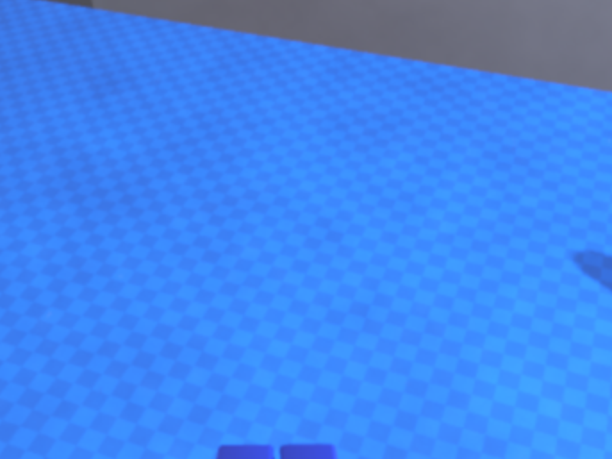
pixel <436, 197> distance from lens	40.5 centimeters
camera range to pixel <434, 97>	47.8 centimeters
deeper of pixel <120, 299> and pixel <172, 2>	Pixel <172, 2>
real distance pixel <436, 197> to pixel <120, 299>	16.8 centimeters
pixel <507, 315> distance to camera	34.2 centimeters
